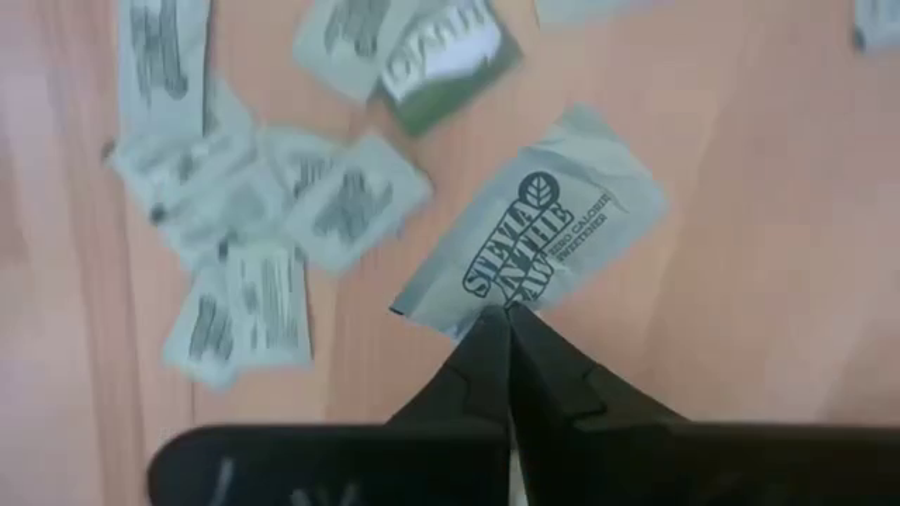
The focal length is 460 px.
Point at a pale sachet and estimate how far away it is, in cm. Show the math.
Pixel: (355, 208)
Edge pixels: (306, 255), (403, 159)
Apparent size = sqrt((403 - 306)^2 + (255 - 159)^2) = 136 px
True size: about 6.0 cm
Distance = focal length * true size / apparent size = 460 * 6.0 / 136 = 20.3 cm
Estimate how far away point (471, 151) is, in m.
0.184
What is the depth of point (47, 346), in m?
0.221
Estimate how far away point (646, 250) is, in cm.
19.6
